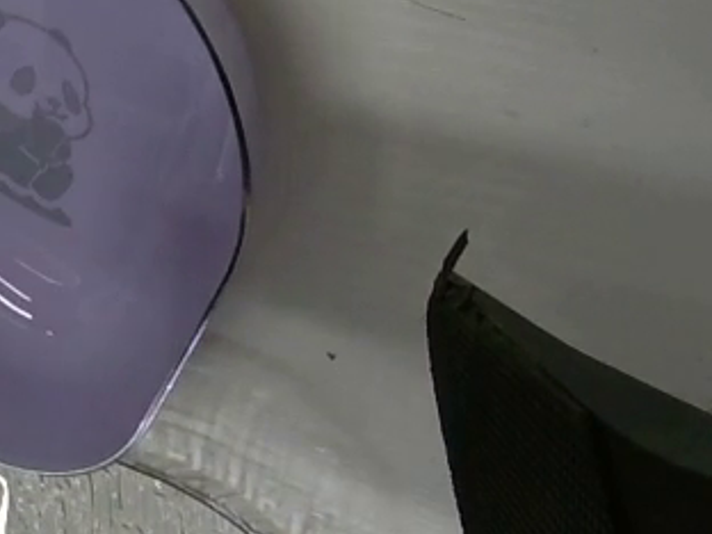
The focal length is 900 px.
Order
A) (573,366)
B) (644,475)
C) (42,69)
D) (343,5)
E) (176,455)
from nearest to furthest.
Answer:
(644,475) < (573,366) < (343,5) < (42,69) < (176,455)

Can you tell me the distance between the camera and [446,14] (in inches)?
5.98

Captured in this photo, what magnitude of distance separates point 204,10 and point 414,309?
0.265 ft

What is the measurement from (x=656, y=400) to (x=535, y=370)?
1.3cm

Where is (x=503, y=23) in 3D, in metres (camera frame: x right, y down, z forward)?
(0.024, -0.040, 0.150)

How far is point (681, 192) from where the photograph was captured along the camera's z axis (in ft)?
0.515

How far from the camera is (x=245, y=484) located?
236 mm

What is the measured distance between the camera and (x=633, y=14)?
143 millimetres

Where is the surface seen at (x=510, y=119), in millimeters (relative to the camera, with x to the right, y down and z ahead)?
(26, -26, 159)

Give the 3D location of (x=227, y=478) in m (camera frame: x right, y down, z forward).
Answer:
(-0.034, 0.055, 0.237)

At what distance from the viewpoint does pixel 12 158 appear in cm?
20.1

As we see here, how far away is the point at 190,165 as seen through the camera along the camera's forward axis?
18.6 centimetres

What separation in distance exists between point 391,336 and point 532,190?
0.154 feet

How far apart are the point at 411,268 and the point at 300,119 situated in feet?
0.122

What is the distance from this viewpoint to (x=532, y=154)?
6.35 inches

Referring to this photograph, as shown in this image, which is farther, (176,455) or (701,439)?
(176,455)

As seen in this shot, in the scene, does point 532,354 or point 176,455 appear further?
point 176,455

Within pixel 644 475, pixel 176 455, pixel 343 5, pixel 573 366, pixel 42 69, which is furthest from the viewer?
pixel 176 455

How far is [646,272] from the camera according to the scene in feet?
0.548

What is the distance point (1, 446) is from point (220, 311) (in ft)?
0.206

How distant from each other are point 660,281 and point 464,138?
0.043 metres

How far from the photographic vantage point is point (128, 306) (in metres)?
0.215
